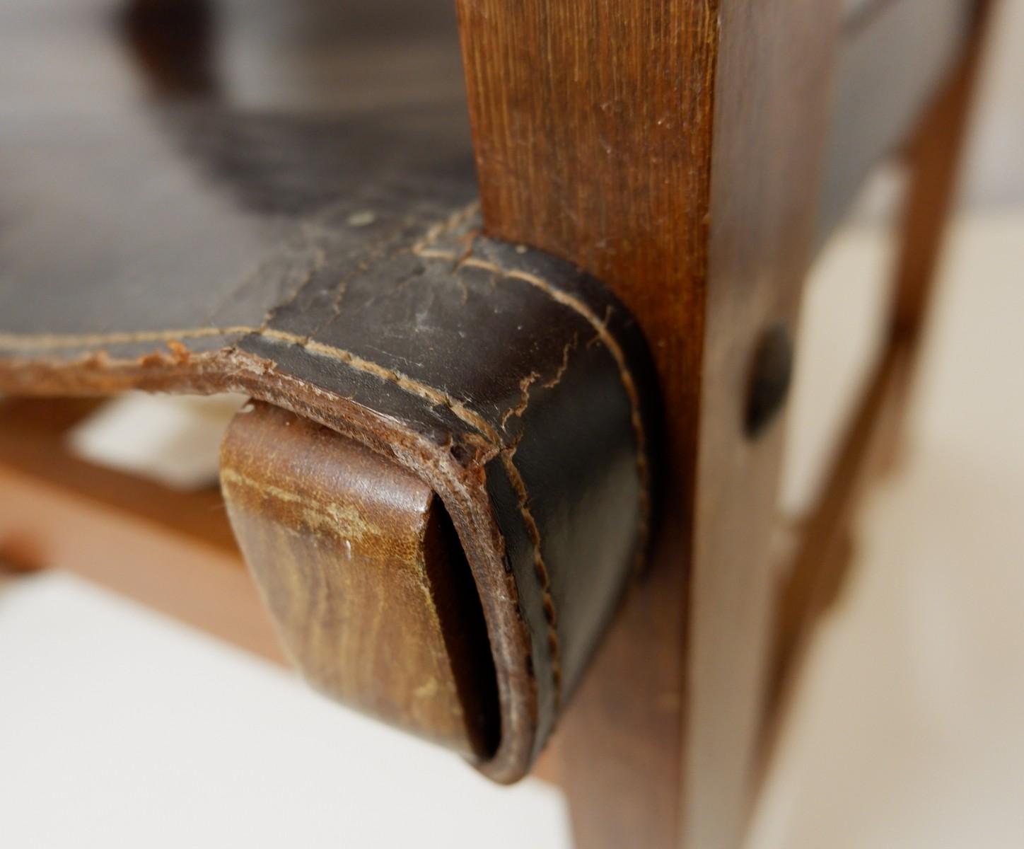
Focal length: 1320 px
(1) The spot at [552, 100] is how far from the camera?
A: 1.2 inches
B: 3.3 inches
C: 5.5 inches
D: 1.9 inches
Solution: C
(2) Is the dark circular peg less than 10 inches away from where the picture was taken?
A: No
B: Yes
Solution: B
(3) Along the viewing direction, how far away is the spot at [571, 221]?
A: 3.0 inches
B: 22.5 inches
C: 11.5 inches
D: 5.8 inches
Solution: D
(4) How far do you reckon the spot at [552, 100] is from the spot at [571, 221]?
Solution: 0.6 inches
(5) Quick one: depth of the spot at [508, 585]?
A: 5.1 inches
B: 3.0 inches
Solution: A
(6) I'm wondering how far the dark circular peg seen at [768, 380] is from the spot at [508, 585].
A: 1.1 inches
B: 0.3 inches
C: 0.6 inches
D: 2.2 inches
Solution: D
